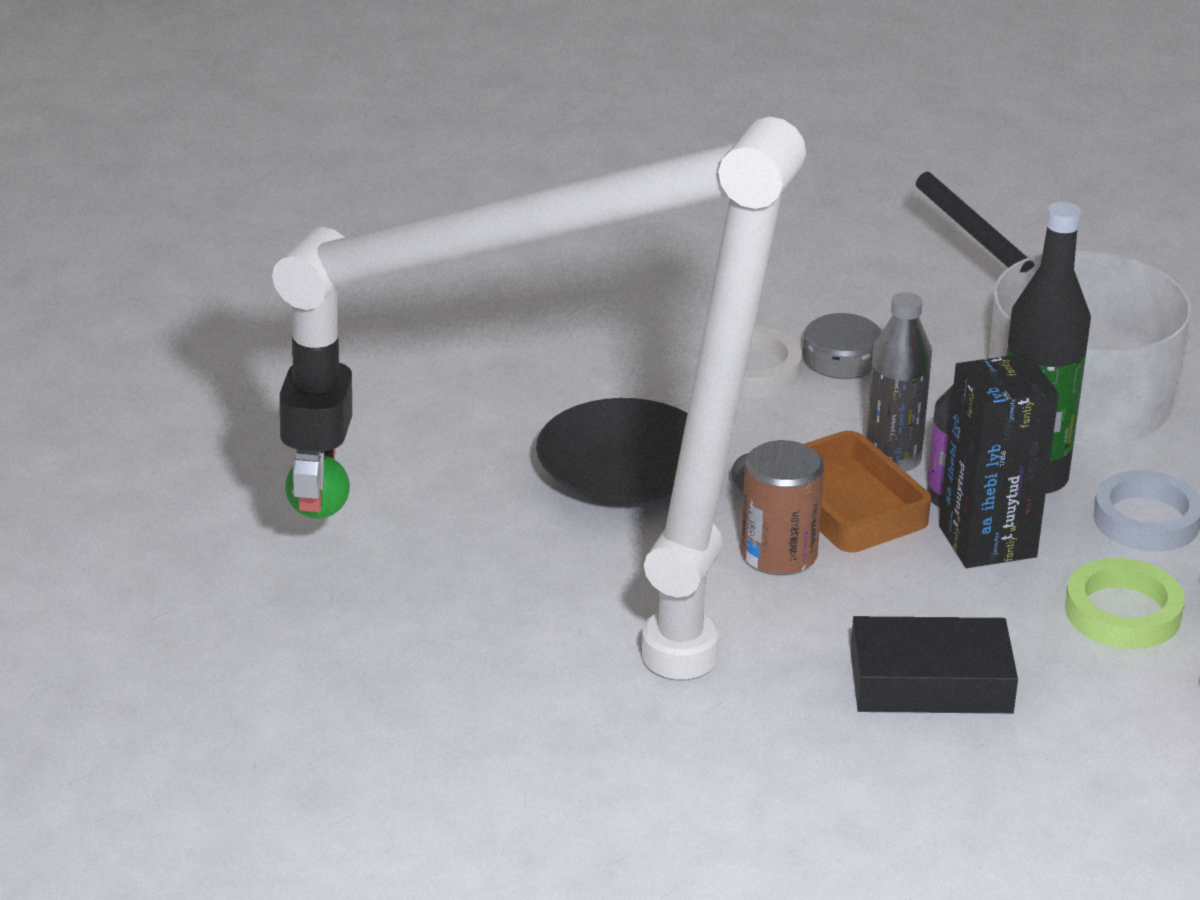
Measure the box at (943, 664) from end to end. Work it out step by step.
Real span ≈ 14.4 cm
Opposite edges: (852, 663), (1015, 665)
Span in the image = √((1015 − 852)² + (665 − 663)²) = 163 px
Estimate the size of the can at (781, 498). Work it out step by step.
Real span ≈ 12.7 cm
Opposite edges: (778, 574), (785, 440)
Span in the image = √((785 − 778)² + (574 − 440)²) = 134 px
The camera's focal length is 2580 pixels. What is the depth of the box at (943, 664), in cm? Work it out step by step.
Depth = focal length × real span / span in the image = 2580 × 14.4 / 163 = 227.9 cm
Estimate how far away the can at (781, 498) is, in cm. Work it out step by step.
Depth = focal length × real span / span in the image = 2580 × 12.7 / 134 = 244.5 cm
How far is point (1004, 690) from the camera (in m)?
2.27
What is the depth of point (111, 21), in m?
3.44
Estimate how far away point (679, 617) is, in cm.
229.2
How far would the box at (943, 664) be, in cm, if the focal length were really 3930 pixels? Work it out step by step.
Depth = focal length × real span / span in the image = 3930 × 14.4 / 163 = 347.2 cm
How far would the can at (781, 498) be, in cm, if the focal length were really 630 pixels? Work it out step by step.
Depth = focal length × real span / span in the image = 630 × 12.7 / 134 = 59.7 cm
